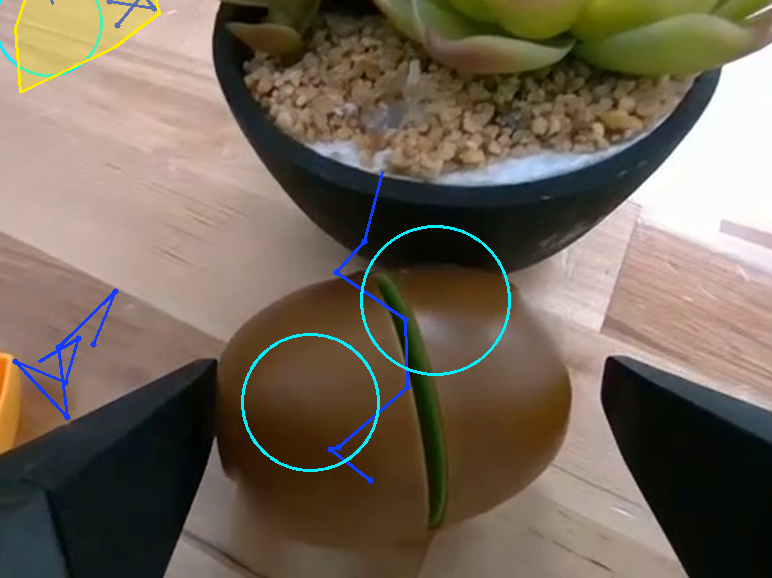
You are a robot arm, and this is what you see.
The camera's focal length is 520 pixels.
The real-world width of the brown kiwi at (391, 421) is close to 0.059 meters.
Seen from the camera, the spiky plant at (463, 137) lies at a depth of 0.085 meters.
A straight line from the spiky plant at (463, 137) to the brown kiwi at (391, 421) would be 0.047 meters long.
